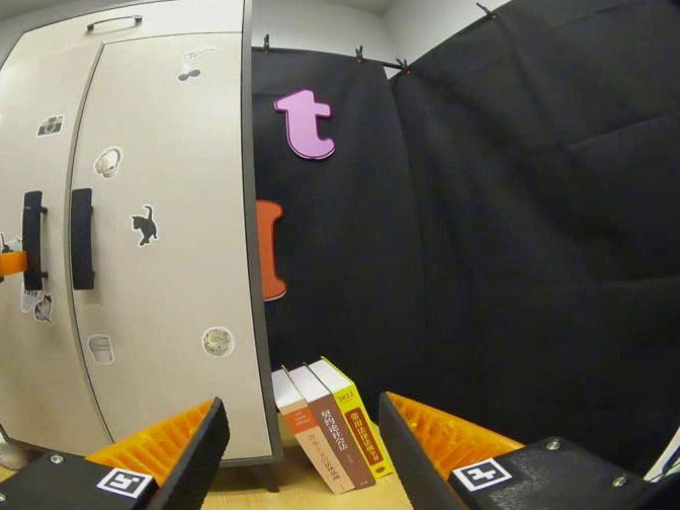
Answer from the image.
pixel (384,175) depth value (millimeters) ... 1015
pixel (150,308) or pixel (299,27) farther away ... pixel (299,27)
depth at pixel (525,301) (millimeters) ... 726
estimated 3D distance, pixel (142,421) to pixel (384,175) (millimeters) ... 982
